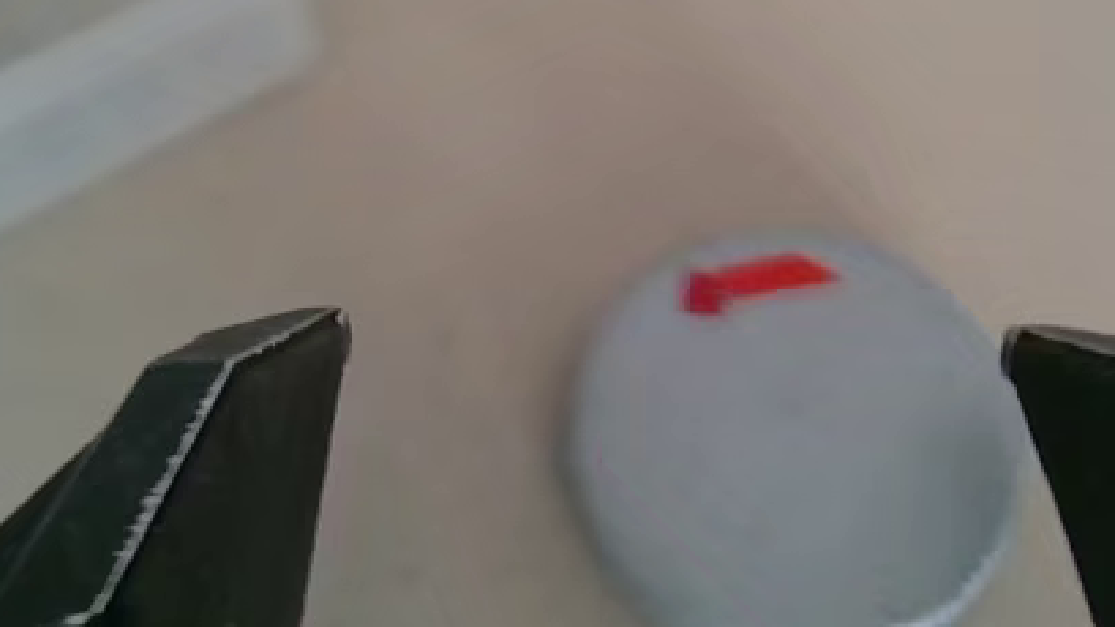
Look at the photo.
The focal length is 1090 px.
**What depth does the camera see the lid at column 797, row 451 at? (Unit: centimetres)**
around 12.4 centimetres

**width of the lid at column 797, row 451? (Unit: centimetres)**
around 5.3 centimetres

